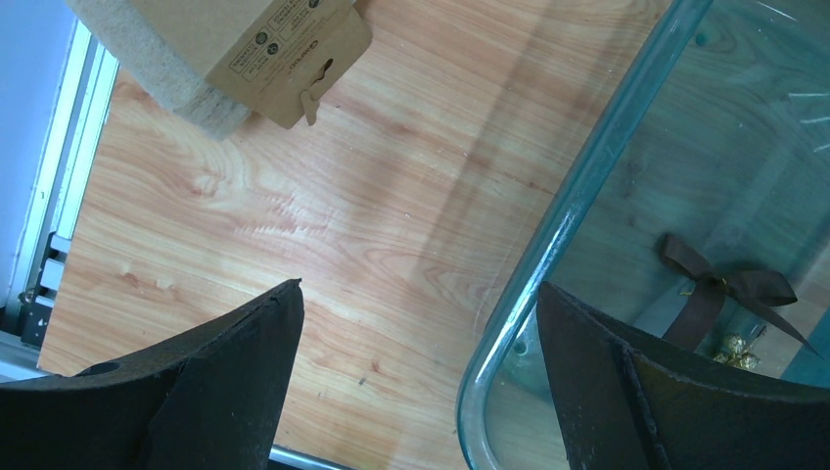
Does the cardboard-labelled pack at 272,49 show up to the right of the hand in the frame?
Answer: No
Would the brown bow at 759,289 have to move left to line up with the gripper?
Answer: Yes
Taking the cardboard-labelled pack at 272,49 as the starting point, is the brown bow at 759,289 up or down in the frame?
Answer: Down
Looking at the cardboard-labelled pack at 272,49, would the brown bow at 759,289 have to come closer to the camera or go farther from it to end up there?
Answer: Closer
